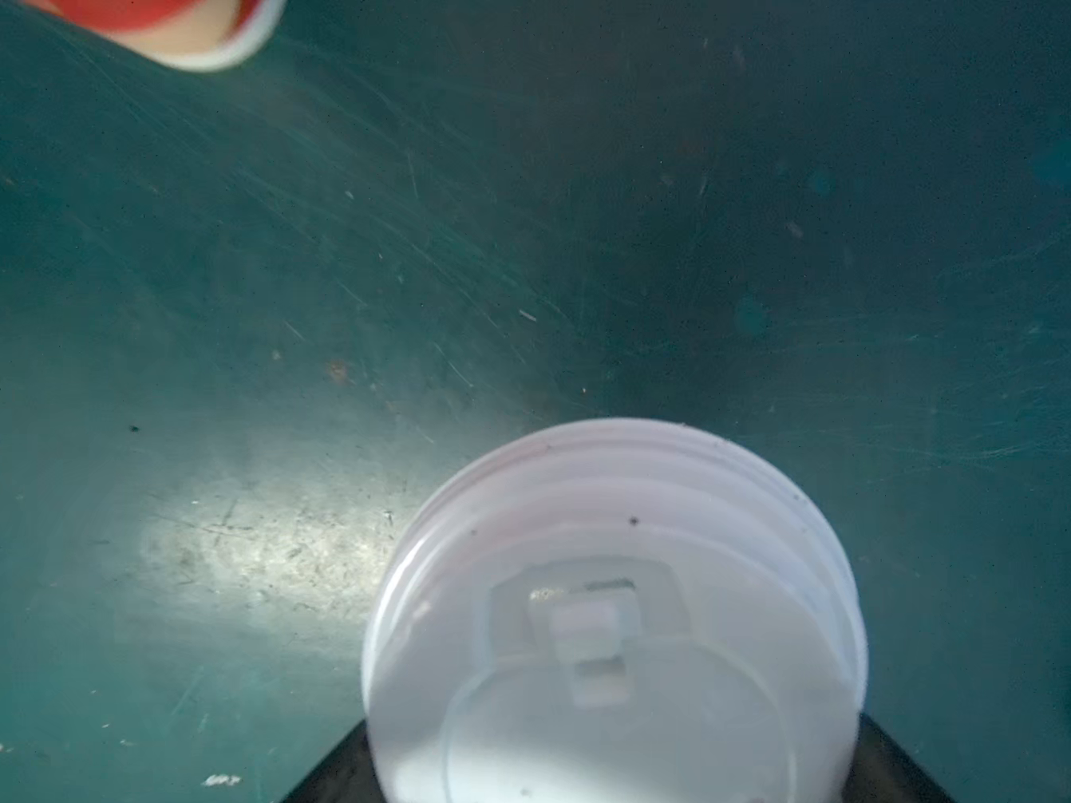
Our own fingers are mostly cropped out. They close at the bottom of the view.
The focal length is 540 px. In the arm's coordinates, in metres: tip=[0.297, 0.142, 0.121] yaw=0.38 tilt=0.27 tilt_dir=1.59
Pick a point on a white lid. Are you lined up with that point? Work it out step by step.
White lid: at (554, 796)
Spot straight below the gripper: (599, 768)
Offset right in the picture ≈ -0.008 m
Offset up in the picture ≈ 0.001 m
Picture right, in the arm's axes = (cos(yaw), sin(yaw)) = (cos(0.38), sin(0.38)) = (0.929, 0.371)
Picture up, in the arm's axes = (-sin(yaw), cos(yaw)) = (-0.371, 0.929)
Move = offset right × picture right + offset up × picture up = -0.008 × (0.929, 0.371) + 0.001 × (-0.371, 0.929) = (-0.008, -0.002) m
Target = tip + move = (0.297, 0.142) + (-0.008, -0.002) = (0.289, 0.140) m
Length of the move = √((-0.008)² + (-0.002)²) = 0.008 m
Lined up (within 0.02 m)? 0.008 < 0.02, so yes
